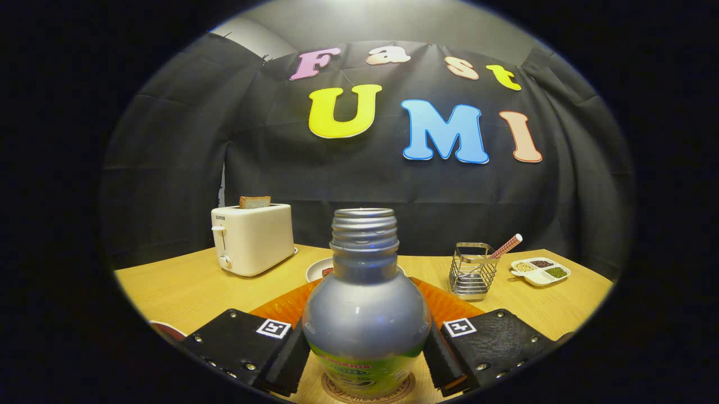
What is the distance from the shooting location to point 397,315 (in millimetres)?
68

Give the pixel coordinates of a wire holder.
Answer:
[472,269]

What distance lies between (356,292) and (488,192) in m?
0.661

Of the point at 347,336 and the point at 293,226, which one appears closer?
the point at 347,336

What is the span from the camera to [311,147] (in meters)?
0.655

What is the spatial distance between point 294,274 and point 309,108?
0.728 meters

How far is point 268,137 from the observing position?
69.3cm

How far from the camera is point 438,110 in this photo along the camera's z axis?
1.862 ft

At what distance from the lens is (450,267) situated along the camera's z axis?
0.366 m

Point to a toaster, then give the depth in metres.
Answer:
(253, 238), 0.339 metres

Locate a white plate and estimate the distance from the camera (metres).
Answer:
(317, 269), 0.365 metres

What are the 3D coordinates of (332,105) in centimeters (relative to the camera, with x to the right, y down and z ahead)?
(-13.3, -49.1, 63.4)

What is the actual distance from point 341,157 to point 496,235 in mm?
662

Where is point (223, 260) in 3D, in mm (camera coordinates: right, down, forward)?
(-316, 132, 306)

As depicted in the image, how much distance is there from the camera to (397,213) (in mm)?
608

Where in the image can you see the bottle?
(365,320)

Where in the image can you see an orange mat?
[449,306]

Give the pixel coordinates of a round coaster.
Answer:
(367, 399)

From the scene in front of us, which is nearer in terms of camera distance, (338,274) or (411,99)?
(338,274)

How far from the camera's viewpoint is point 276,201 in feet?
2.269

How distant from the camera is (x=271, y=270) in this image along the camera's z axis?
1.215ft

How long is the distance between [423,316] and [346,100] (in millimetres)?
805

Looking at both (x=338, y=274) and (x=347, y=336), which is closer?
(x=347, y=336)
